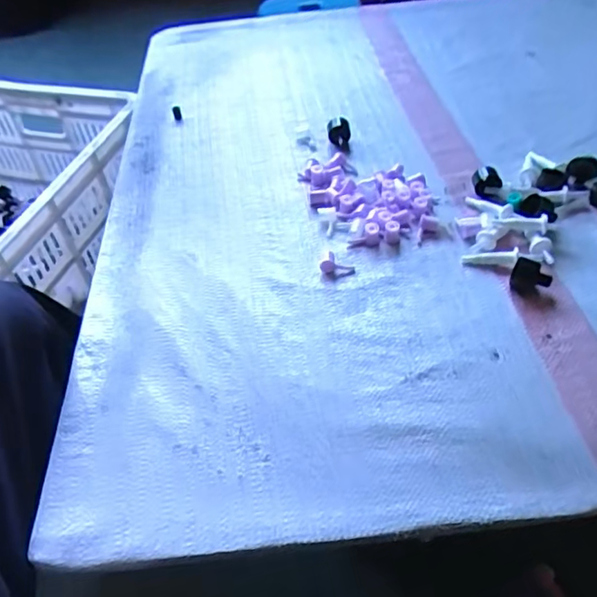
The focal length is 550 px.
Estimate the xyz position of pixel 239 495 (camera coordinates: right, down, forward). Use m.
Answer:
(-0.046, 0.154, 0.429)

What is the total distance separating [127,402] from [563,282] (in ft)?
1.42

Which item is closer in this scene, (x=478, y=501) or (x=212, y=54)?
(x=478, y=501)

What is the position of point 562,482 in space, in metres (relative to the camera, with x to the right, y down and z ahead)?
(0.199, 0.139, 0.413)

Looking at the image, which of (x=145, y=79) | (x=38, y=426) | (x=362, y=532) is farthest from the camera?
(x=145, y=79)

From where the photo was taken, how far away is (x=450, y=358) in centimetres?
49.4

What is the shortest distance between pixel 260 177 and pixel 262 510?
42.3 cm

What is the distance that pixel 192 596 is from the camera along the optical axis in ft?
2.62

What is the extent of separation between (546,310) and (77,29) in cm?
191.4

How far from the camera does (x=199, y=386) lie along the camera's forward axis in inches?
19.60

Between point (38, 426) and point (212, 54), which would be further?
point (212, 54)

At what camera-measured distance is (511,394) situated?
0.47 meters

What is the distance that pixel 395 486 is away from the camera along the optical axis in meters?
0.42

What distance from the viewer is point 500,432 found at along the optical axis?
0.44 m

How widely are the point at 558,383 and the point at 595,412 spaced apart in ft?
0.12

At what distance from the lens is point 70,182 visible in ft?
2.55

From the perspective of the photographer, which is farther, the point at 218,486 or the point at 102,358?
the point at 102,358

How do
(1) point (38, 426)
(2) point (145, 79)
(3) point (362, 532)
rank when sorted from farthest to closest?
(2) point (145, 79)
(1) point (38, 426)
(3) point (362, 532)

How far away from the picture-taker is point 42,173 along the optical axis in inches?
42.89

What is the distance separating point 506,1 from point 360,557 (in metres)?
0.94

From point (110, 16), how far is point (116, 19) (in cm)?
3.4

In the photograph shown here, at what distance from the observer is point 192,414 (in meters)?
0.48

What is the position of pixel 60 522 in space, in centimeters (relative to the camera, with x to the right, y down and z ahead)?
(-18.5, 17.4, 42.5)
